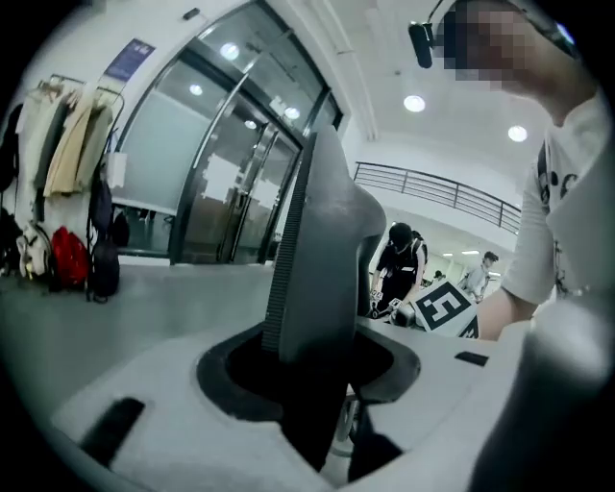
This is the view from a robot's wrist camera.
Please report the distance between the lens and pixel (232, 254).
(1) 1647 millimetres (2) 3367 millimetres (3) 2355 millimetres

(3) 2355 millimetres

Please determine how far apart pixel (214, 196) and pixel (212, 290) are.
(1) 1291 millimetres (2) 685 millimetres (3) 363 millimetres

(1) 1291 millimetres

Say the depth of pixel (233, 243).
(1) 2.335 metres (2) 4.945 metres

(1) 2.335 metres

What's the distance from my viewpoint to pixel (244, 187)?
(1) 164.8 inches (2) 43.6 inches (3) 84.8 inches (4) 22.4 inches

(3) 84.8 inches

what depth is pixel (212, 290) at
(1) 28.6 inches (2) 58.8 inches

(2) 58.8 inches

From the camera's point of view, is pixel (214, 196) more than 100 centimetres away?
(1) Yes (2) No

(1) Yes

